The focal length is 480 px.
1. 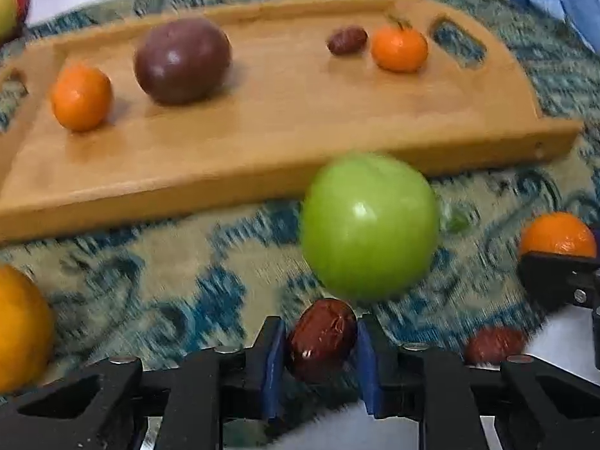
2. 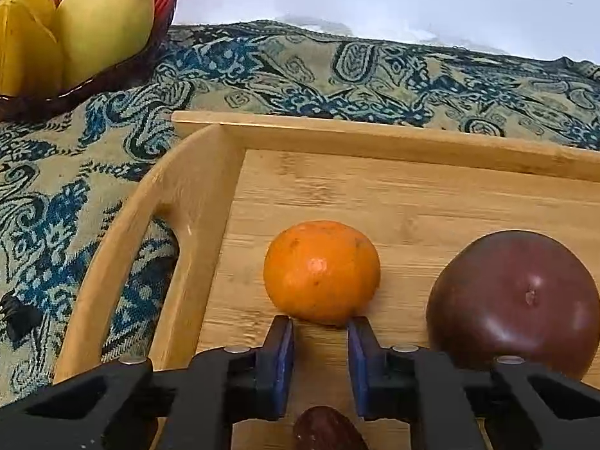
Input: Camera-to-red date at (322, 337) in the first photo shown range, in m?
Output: Around 0.135 metres.
